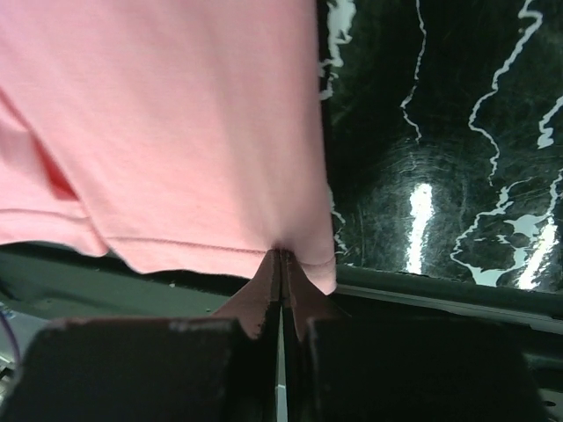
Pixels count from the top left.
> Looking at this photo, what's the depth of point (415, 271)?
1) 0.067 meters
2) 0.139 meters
2
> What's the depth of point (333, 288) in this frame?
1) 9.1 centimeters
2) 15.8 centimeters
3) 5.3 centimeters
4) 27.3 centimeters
2
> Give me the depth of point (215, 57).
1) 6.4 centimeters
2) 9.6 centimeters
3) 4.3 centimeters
2
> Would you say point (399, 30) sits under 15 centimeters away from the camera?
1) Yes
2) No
1
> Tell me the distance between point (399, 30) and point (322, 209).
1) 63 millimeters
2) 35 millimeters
1
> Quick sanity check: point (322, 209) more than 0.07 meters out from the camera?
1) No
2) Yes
2
